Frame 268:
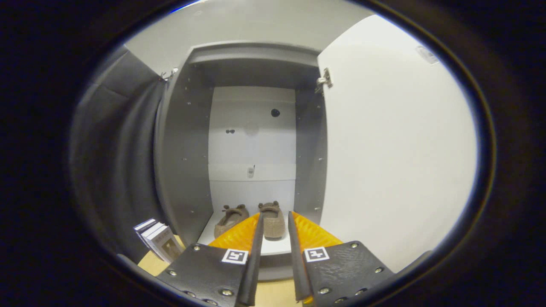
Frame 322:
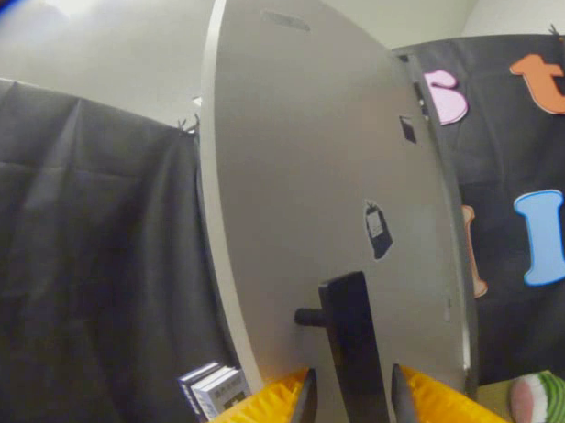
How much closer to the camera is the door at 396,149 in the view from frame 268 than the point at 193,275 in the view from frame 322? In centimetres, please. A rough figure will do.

88 cm.

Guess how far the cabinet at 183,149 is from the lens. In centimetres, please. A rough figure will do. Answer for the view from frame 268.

~28 cm.

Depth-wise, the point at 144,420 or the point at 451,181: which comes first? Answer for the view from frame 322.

The point at 451,181.

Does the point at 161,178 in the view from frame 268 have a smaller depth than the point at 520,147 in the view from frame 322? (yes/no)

Yes.

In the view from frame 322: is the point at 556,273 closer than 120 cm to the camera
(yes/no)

Yes.

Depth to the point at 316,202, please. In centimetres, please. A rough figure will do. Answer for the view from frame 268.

~36 cm.

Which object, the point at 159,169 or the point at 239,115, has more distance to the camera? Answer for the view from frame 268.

The point at 239,115.

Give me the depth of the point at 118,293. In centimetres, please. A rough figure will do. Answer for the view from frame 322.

~79 cm.

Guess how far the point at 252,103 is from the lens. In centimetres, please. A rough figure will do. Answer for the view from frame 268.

~54 cm.

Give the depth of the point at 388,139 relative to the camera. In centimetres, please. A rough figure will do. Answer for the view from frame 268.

~14 cm.

